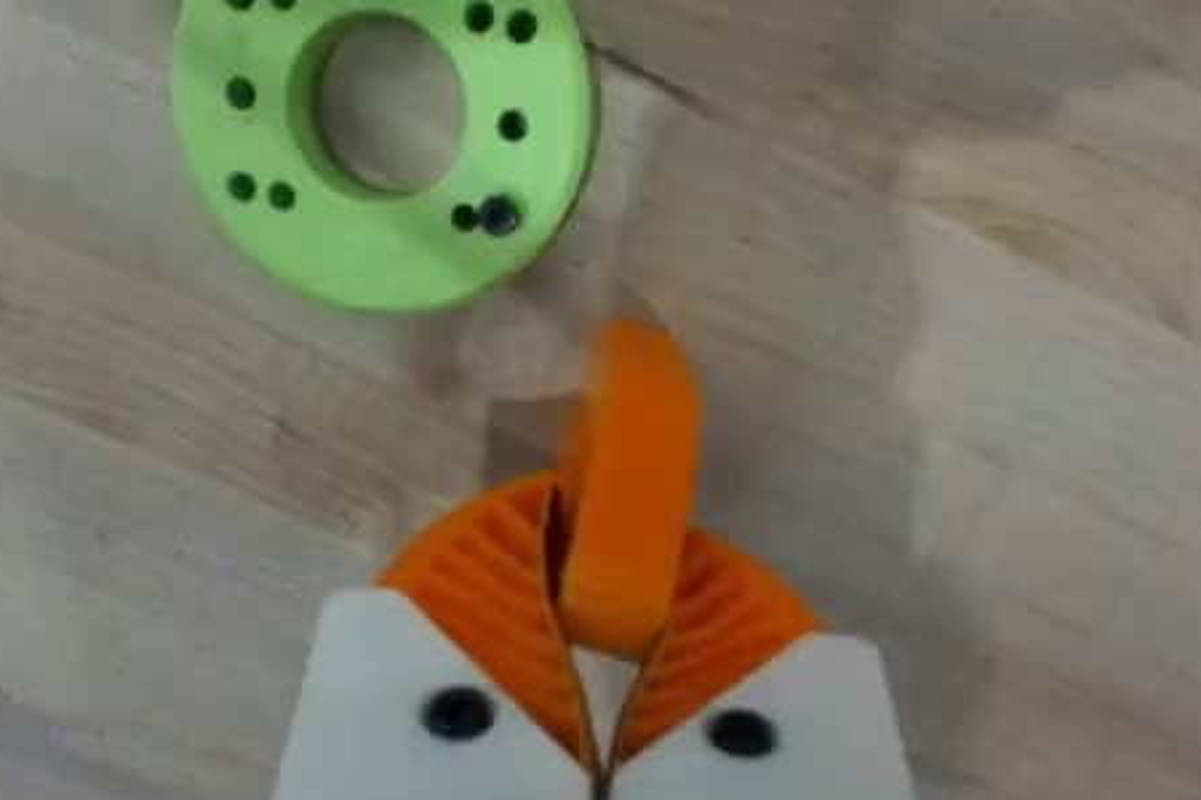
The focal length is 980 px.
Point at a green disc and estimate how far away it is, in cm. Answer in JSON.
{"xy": [372, 249], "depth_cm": 21.3}
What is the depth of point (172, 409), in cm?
24.9
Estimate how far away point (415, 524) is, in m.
0.258
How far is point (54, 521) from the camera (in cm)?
26.2
